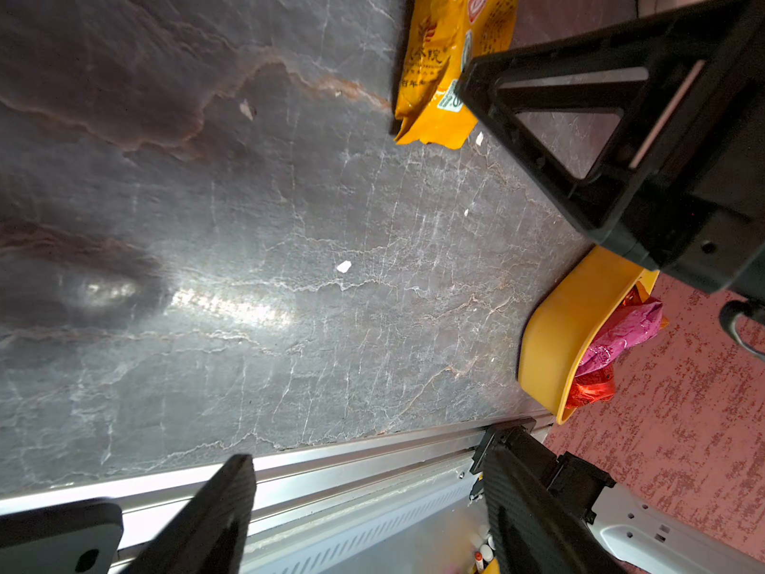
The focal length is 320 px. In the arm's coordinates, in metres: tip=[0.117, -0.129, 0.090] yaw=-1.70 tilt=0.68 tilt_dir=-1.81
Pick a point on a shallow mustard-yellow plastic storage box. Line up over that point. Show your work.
Shallow mustard-yellow plastic storage box: at (572, 314)
Spot straight below the gripper: (259, 325)
Gap right in the image ≈ 0.311 m
Gap up in the image ≈ -0.111 m (as if seen from straight overhead; perspective puts the point's pixel above the landing spot)
Image right, in the arm's axes = (cos(yaw), sin(yaw)) = (cos(-1.70), sin(-1.70)) = (-0.129, -0.992)
Image up, in the arm's axes = (-sin(yaw), cos(yaw)) = (0.992, -0.129)
Move = gap right × image right + gap up × image up = 0.311 × (-0.129, -0.992) + (-0.111) × (0.992, -0.129) = (-0.150, -0.294) m
New position = tip + move = (0.117, -0.129) + (-0.150, -0.294) = (-0.033, -0.423) m
Length of the move = √((-0.150)² + (-0.294)²) = 0.330 m
Lined up already (within 0.02 m)? 0.330 ≥ 0.02, so no
